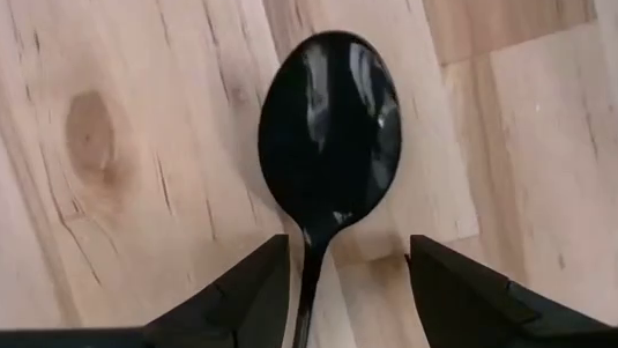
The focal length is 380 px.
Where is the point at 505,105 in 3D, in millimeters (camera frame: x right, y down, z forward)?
(55, -19, 104)

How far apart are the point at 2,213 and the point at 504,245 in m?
0.161

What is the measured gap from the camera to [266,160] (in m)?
0.101

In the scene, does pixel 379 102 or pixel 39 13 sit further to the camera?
pixel 39 13

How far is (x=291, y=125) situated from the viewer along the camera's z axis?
9.8cm

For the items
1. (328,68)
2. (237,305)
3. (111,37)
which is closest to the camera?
(237,305)

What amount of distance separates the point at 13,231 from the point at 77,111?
0.047 metres

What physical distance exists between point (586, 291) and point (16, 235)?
0.590 ft

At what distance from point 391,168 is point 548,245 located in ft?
0.172

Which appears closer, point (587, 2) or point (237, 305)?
point (237, 305)

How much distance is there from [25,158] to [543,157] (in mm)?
160

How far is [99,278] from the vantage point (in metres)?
0.124

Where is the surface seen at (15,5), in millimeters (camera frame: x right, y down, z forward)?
(-93, -53, 121)

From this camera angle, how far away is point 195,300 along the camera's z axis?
0.220ft

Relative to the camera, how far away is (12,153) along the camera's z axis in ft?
0.410

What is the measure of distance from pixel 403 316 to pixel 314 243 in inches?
1.44

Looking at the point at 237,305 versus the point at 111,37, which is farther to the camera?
the point at 111,37

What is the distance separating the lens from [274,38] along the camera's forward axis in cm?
11.2

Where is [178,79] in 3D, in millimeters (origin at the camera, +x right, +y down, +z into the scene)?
(-40, -29, 116)

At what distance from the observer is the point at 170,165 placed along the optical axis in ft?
0.388

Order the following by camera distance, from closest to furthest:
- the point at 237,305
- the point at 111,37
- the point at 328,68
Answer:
the point at 237,305 < the point at 328,68 < the point at 111,37

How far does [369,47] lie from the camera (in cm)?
9.7

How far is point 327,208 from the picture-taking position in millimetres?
100
